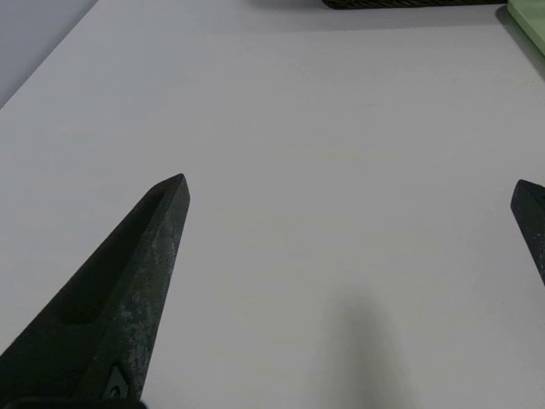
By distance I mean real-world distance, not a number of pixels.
[request] Now find how far the spot at (116, 291) is from the spot at (95, 215). Answer in a sentence.
[reply] I'd say 0.189 metres.
[request] Are the camera and the spot at (72, 382) less than 0.049 metres apart?
[reply] no
[request] Depth to the spot at (71, 225), please. Tell me briefly.
[reply] 0.253 metres.
[request] Estimate depth: the spot at (116, 291). Tell me briefly.
[reply] About 0.082 metres from the camera.
[request] Tell me how far into the scene the spot at (72, 236) sits, measured from the camera. Answer in a sentence.
[reply] That's 0.247 metres.
[request] How far does the spot at (72, 382) sit from the spot at (367, 330)? Tell me briefly.
[reply] ~0.141 metres
